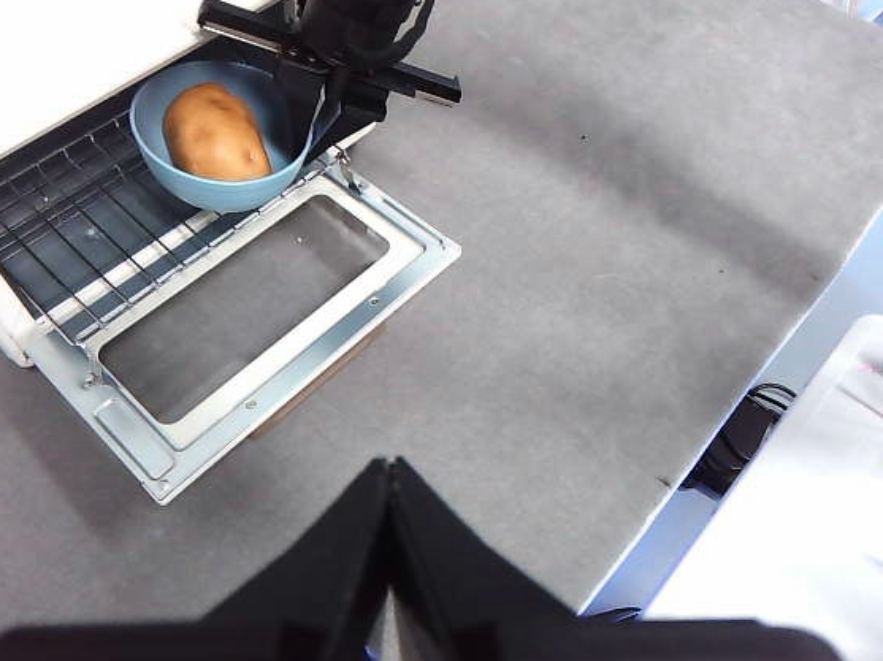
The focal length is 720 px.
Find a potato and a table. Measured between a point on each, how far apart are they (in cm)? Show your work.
Potato: at (219, 132), depth ≈ 50.1 cm
Table: at (630, 241), depth ≈ 63.4 cm
Difference across the image ≈ 33.5 cm
Depth difference = 63.4 - 50.1 = 13.3 cm
Straight-line distance = √(difference across the image² + depth difference²) = √(33.5² + 13.3²) = 36.0 cm
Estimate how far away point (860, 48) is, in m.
0.78
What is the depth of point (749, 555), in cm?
49.2
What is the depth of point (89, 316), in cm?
52.5
